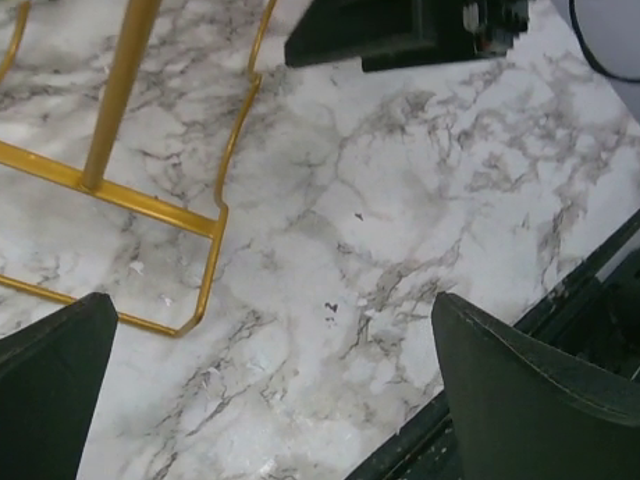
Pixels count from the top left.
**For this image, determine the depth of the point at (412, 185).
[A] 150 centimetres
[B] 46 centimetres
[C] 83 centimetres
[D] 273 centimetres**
B

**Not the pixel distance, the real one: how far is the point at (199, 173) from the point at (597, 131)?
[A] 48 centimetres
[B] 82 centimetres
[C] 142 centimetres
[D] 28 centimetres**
A

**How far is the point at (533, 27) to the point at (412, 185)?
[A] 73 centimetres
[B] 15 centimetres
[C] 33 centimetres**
C

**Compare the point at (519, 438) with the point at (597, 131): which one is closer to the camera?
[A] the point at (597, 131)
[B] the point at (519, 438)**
B

